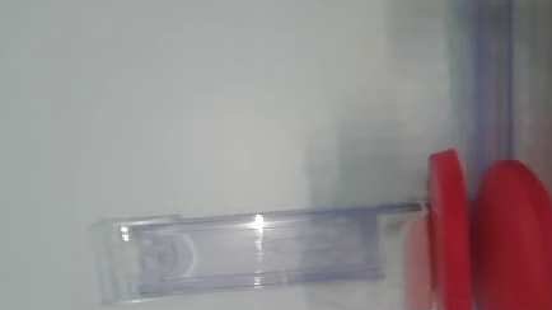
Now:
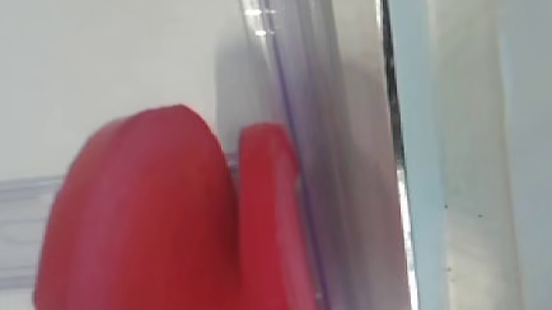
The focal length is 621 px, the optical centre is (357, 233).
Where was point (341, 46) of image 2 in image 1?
[513, 129]
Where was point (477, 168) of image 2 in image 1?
out of view
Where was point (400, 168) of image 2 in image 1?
hidden
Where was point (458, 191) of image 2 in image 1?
out of view
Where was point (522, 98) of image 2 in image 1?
out of view
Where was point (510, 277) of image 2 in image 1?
out of view
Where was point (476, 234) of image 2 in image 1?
out of view
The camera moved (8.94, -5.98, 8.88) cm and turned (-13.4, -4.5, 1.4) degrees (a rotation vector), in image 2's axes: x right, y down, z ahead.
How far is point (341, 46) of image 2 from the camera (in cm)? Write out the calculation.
Same point in image 1: (513, 129)
Lens distortion: small
Corrected for the turn = (513, 129) rotated by (13.4, 4.5, -1.4) degrees = (575, -39)
Shift in x = 575 − 341 = 234 px
Pixels from centre = 575 − 357 = 218 px
Depth = (focal length × move right − pixels from centre × move ahead) / shift = (621 × 8.94 − 218 × 8.88) / 234 = (5551.74 − 1935.84) / 234 = 3615.9 / 234 = 15.5 cm
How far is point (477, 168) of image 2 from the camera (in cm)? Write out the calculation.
Same point in image 1: out of view, so can't triangulate
Depth by eye ≈ 16.8 cm
